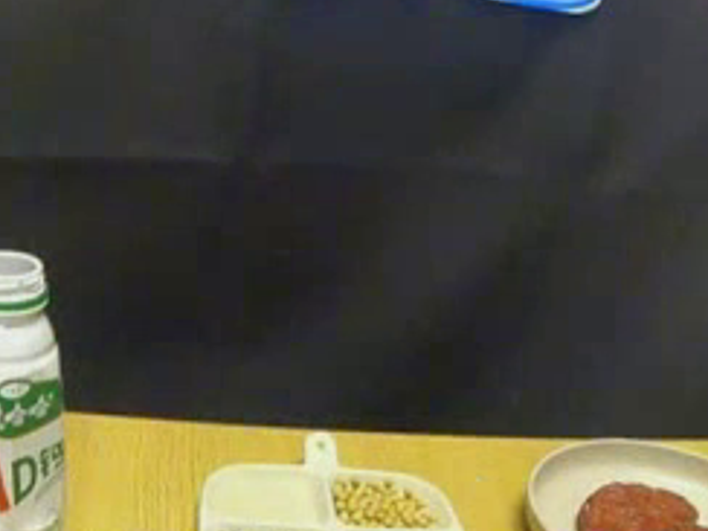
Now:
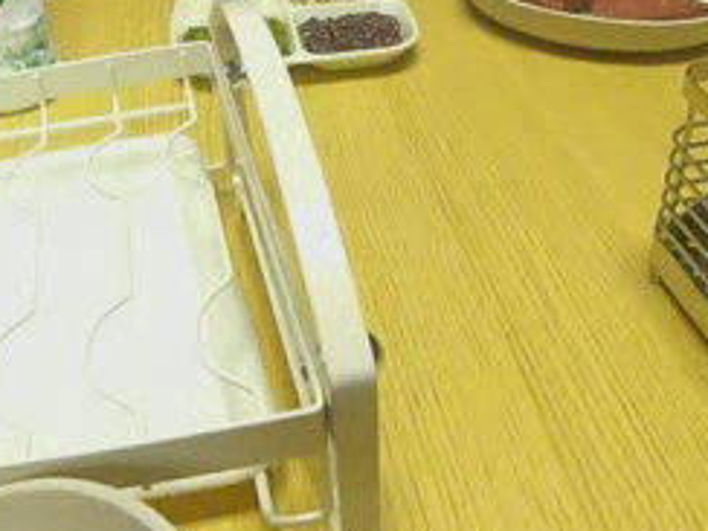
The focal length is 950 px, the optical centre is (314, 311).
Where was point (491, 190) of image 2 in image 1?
out of view
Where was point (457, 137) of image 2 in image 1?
out of view
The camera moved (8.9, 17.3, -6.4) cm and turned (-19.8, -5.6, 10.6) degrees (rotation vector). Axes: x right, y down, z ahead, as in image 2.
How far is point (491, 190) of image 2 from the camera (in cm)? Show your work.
In image 1: out of view, so can't triangulate
Depth ≈ 46.8 cm
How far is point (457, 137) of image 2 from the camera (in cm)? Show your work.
In image 1: out of view, so can't triangulate
Depth ≈ 51.8 cm
